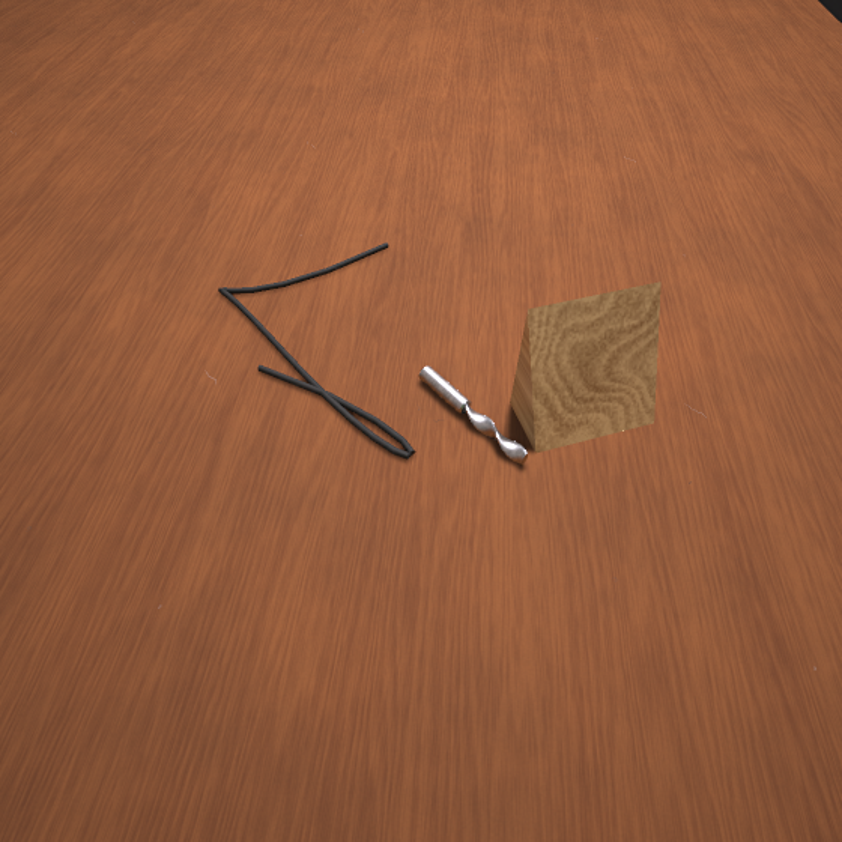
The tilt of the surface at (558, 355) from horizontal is 62 deg.
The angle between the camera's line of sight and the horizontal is 52 deg.
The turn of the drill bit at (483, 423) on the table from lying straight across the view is 50 deg.
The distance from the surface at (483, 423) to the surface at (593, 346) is 6 cm.
